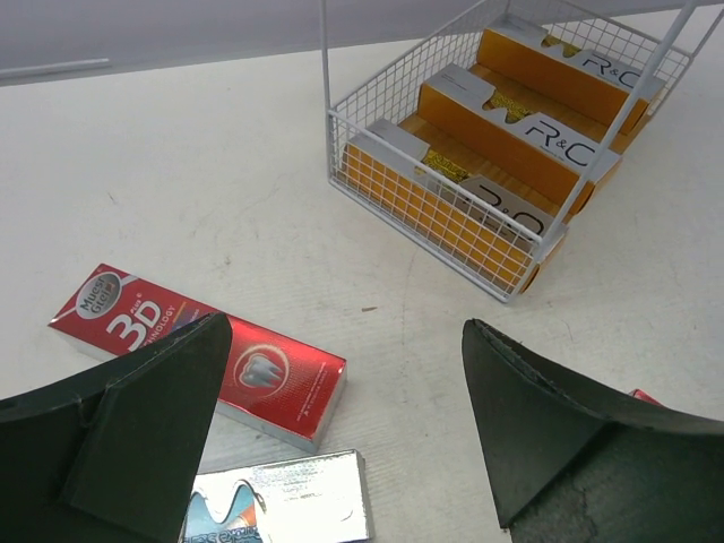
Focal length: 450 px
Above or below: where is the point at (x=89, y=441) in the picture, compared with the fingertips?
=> Below.
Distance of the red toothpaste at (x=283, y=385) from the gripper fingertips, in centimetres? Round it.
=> Approx. 14 centimetres.
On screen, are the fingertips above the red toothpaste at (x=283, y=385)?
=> Yes.
